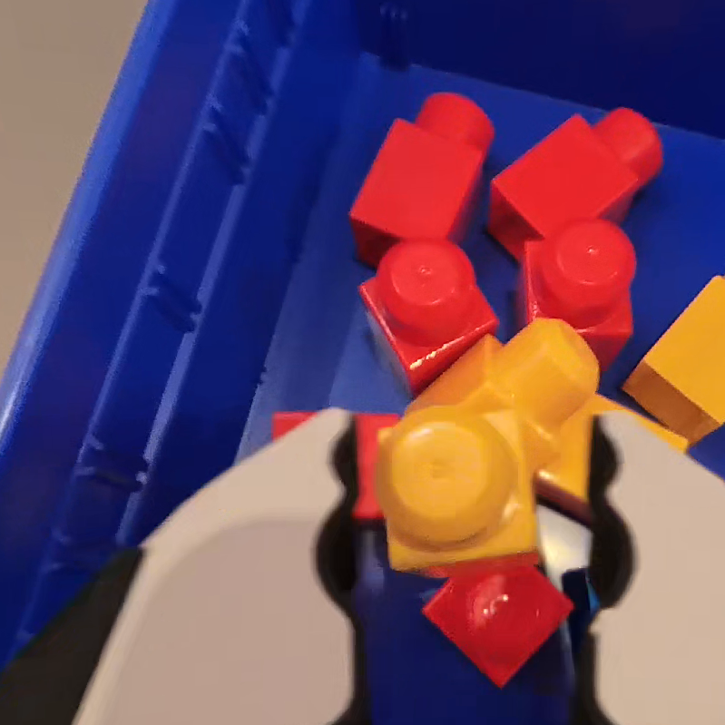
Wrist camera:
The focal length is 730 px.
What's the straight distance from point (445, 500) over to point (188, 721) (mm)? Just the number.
55
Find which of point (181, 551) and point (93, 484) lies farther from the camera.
point (93, 484)
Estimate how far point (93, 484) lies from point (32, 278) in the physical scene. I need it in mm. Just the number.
127
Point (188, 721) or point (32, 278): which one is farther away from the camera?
point (32, 278)
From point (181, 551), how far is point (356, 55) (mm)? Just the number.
242
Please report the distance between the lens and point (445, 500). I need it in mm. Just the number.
114
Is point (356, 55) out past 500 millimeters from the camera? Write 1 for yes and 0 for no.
0
